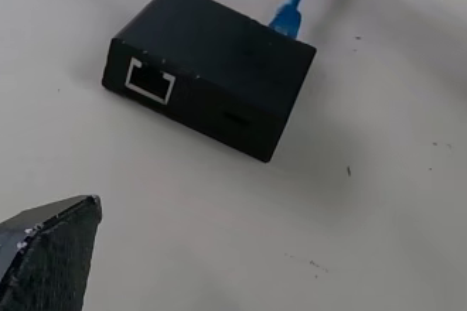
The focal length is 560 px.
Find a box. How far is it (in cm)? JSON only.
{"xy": [211, 69], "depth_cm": 16.5}
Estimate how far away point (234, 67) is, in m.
0.170
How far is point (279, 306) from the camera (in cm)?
13.7
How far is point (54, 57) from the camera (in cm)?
17.0
